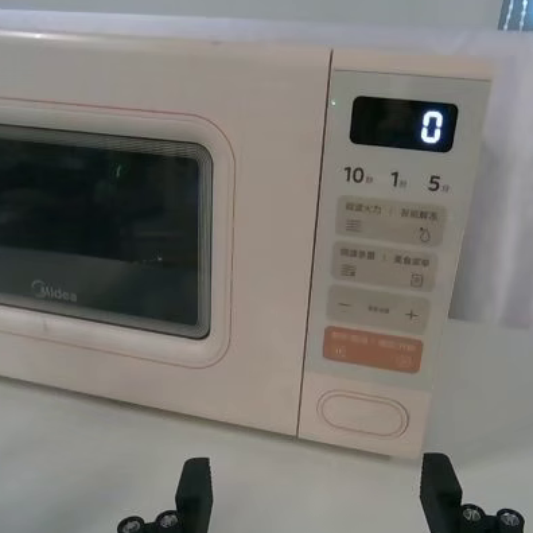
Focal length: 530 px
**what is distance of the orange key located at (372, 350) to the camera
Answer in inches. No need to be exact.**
Its depth is about 13 in.

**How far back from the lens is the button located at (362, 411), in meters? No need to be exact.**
I'd say 0.34 m.

